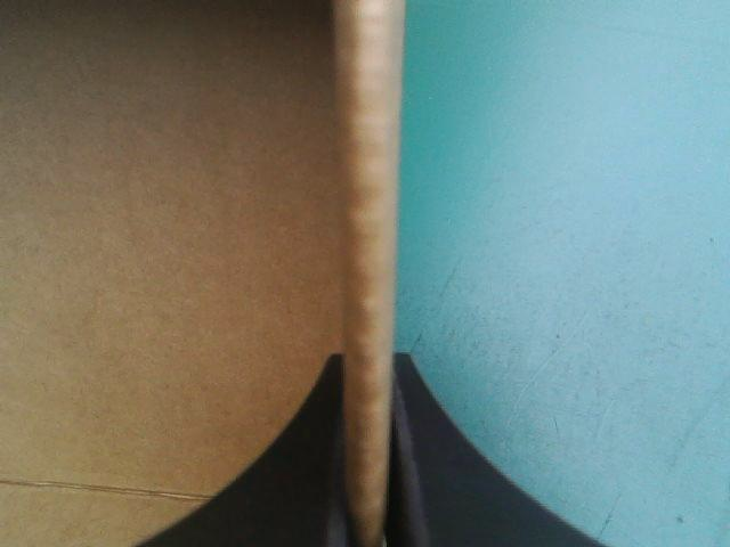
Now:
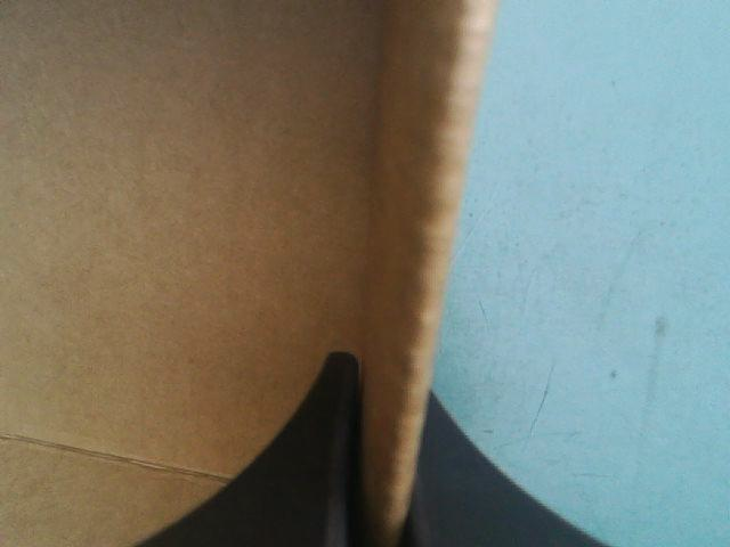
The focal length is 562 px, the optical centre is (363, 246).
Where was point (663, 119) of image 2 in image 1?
out of view
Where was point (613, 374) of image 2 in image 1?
[679, 519]
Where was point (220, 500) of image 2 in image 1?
on the gripper
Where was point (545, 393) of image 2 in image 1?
[607, 522]
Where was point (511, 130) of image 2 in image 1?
[606, 268]
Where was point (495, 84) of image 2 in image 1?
[596, 226]
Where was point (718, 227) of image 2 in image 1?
out of view
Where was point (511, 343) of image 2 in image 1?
[579, 464]
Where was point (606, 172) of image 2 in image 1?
[695, 320]
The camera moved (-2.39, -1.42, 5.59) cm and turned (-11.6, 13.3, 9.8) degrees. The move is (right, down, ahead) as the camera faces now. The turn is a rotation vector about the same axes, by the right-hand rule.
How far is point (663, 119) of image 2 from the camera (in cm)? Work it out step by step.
Match in image 1: out of view, so can't triangulate
Depth ~ 33.4 cm
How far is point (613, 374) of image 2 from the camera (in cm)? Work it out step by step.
Match in image 1: (679, 519)
Lens distortion: small
With the camera's turn undone = (679, 519) rotated by (11.6, -13.3, -9.8) degrees = (537, 333)
Disparity in x = 537 - 613 = -76 px
Pixels from centre = 537 - 363 = 174 px
Depth = (focal length * move right - pixels from centre * move ahead) / disparity = (562 * (-2.39) - 174 * 5.59) / (-76) = (-1343.18 - 972.66) / (-76) = -2315.84 / (-76) = 30.5 cm
